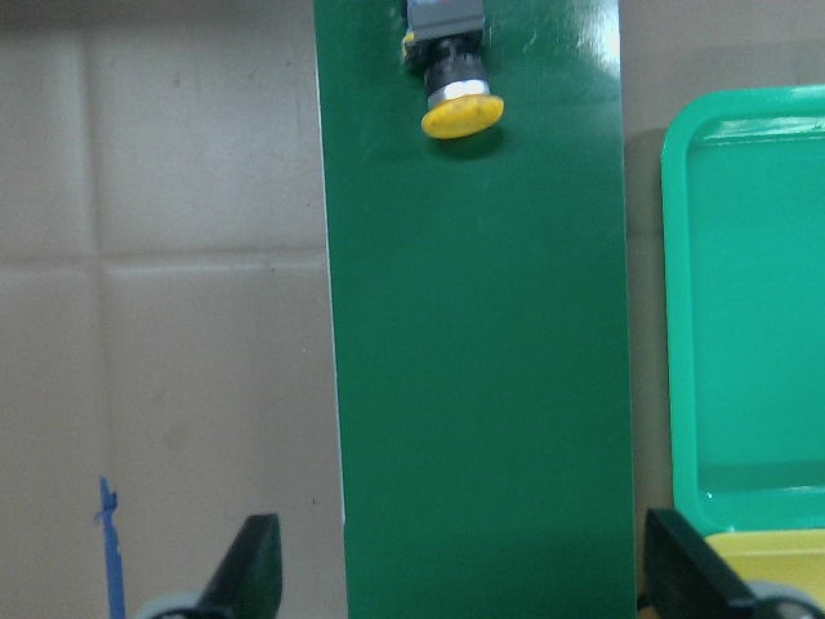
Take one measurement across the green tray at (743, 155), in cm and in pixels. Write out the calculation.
True span: about 25.3 cm
Opposite edges: (743, 90), (743, 529)
Span in pixels = 529 - 90 = 439 px
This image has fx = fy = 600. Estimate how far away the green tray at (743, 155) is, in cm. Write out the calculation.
Distance from the camera = focal length * true span / span in pixels = 600 * 25.3 / 439 = 34.6 cm
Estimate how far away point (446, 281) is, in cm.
29.5
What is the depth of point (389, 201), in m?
0.292
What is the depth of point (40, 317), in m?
0.371
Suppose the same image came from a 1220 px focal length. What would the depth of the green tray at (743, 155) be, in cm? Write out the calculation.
Distance from the camera = focal length * true span / span in pixels = 1220 * 25.3 / 439 = 70.3 cm
